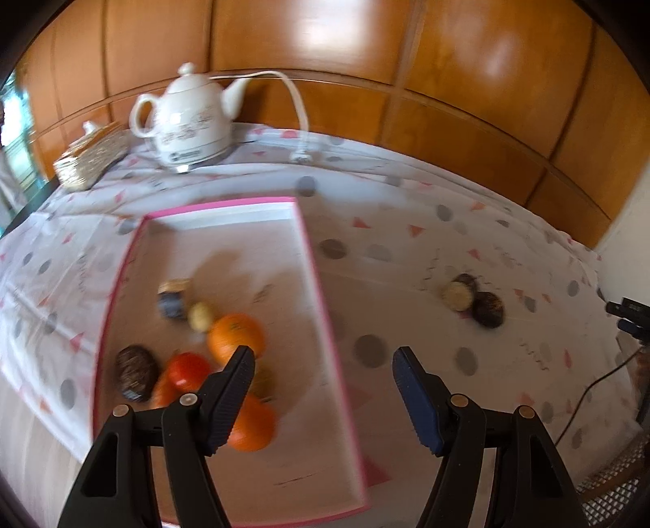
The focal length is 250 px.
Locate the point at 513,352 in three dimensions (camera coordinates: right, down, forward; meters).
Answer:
(0.225, 0.082, 0.224)

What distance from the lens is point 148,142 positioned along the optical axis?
0.426 meters

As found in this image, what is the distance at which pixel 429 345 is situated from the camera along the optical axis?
216 millimetres

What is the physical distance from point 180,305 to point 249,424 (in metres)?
0.106

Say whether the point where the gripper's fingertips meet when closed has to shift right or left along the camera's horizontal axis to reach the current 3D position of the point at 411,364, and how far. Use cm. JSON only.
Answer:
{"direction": "right", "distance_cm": 3.7}

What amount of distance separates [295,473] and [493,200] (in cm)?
58.6

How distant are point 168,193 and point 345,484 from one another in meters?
0.397

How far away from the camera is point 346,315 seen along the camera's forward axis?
0.729 ft

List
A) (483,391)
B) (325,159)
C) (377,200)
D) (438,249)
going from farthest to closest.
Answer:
(325,159) > (377,200) > (438,249) > (483,391)

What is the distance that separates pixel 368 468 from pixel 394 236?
262 millimetres

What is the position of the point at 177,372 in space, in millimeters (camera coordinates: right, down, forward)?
(-101, 62, 143)

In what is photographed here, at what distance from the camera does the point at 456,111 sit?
341 millimetres

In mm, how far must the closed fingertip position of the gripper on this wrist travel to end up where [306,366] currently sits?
63

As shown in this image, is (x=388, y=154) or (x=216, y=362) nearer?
(x=216, y=362)

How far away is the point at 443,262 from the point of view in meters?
0.296

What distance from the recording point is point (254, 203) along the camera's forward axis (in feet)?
0.870

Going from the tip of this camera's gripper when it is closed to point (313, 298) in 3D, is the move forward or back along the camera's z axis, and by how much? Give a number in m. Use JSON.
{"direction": "forward", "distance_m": 0.077}

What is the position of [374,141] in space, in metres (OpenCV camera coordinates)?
(0.102, -0.281, 0.433)

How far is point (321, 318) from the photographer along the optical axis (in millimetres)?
185

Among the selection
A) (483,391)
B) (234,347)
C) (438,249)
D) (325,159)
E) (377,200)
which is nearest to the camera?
(234,347)

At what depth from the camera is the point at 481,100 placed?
0.995 ft

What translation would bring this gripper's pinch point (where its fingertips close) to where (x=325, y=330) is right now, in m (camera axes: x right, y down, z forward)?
(0.002, 0.000, 0.048)

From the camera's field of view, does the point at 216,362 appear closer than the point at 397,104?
Yes

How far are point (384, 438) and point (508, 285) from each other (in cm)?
28.8

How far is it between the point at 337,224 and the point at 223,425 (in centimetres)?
26.5

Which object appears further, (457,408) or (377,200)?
(377,200)

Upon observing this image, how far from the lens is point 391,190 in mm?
349
